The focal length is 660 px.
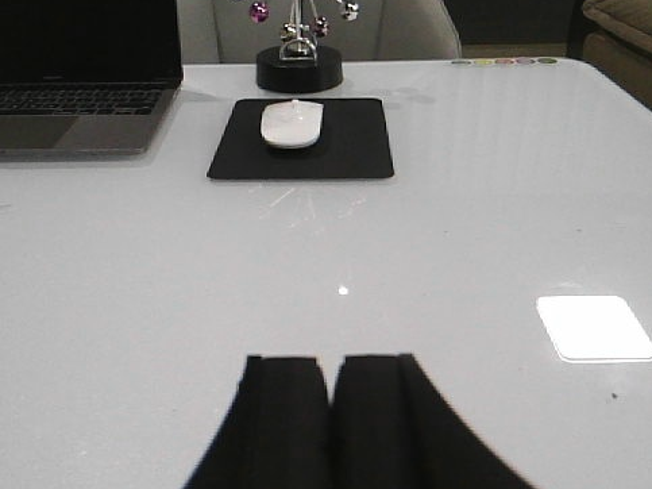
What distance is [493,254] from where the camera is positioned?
46.5cm

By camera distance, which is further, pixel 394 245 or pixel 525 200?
pixel 525 200

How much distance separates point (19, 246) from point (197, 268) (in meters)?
0.137

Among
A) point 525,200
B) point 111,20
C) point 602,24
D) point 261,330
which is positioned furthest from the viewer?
point 602,24

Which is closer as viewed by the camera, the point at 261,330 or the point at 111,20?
the point at 261,330

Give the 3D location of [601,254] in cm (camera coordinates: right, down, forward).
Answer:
(19.0, 0.7, 46.4)

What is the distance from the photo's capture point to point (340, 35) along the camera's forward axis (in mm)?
1003

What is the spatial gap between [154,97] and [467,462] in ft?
2.311

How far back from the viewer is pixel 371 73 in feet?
2.726

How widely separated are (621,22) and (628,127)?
0.975 meters

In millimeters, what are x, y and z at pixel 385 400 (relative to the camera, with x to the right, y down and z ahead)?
(9, 24, 103)

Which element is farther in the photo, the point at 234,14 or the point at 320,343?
the point at 234,14

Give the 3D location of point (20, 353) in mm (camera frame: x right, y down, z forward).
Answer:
(-174, 62, 382)

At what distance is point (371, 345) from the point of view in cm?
38.5

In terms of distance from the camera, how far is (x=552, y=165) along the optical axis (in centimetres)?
59.0

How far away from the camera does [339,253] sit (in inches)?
18.44

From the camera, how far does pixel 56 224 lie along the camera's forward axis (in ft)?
1.667

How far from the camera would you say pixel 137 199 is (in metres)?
0.542

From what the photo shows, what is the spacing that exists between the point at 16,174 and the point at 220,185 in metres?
0.184

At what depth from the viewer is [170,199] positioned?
0.541 m

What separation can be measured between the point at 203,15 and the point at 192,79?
0.716 ft

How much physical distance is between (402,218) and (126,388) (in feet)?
0.808

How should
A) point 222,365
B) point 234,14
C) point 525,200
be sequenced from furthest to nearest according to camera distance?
point 234,14 → point 525,200 → point 222,365
